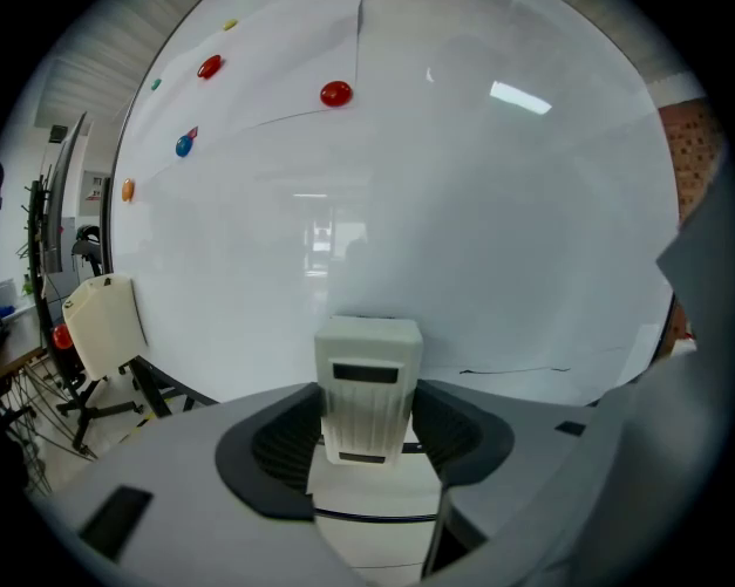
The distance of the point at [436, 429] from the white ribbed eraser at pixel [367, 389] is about 3.6 cm.
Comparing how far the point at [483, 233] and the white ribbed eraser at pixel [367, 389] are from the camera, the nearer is the white ribbed eraser at pixel [367, 389].
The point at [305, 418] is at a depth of 6.6 cm.
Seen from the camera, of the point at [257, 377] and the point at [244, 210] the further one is the point at [257, 377].
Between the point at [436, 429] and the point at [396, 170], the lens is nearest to the point at [436, 429].
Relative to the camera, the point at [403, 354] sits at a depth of 7.6 cm.
